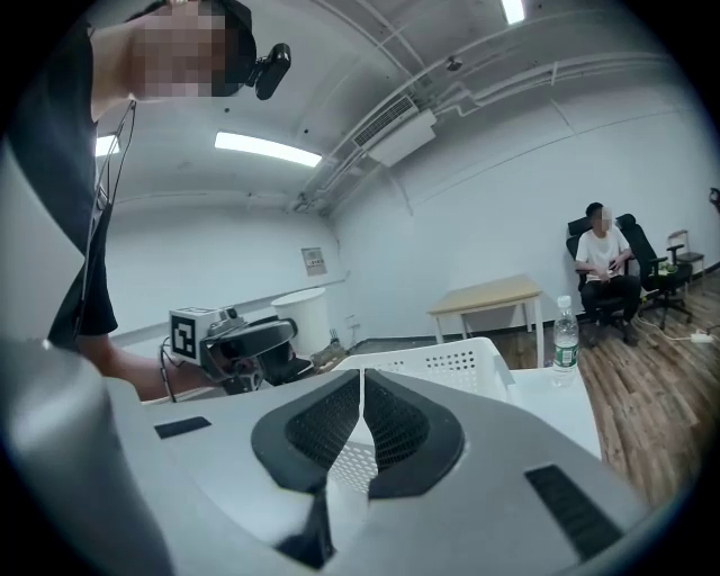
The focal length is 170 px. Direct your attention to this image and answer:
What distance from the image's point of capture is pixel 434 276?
2450 millimetres

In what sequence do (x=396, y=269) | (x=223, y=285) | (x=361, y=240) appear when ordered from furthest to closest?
(x=361, y=240) > (x=396, y=269) > (x=223, y=285)

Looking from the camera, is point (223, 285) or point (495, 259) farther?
point (223, 285)

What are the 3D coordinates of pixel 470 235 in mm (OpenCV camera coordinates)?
(1479, -689, 2001)

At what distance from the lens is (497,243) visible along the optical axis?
1.790 m

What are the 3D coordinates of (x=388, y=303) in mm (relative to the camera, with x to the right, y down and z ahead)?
(522, 297, 3099)

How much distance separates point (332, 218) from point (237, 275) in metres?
2.311

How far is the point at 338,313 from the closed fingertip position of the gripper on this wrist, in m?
3.373

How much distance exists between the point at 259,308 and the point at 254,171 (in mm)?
2127

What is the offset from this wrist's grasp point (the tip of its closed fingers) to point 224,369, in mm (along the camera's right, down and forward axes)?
(-172, 56, 70)

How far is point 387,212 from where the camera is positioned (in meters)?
2.754

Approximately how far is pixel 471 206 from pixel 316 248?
9.086 ft

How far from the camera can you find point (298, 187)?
107.06 inches

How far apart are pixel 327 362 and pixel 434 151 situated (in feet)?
12.317

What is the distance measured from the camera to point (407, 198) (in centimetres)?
247.2

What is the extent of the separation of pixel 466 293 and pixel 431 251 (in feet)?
2.851

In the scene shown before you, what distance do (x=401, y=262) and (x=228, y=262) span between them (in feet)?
8.936

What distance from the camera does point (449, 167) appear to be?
1950mm

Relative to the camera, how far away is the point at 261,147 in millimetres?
1331

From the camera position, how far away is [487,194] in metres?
1.730

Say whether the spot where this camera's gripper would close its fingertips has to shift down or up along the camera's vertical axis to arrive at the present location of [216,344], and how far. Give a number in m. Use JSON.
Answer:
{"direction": "down", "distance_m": 0.022}

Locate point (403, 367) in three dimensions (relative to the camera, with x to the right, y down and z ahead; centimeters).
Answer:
(10.5, 19.6, 38.8)

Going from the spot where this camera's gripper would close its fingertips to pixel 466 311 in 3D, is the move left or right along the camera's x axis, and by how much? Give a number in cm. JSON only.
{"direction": "right", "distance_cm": 92.6}

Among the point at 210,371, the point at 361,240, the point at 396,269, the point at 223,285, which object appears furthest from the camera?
the point at 361,240

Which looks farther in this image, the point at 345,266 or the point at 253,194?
the point at 345,266

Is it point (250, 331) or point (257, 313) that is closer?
point (250, 331)

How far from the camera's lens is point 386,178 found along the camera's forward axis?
261.9 cm
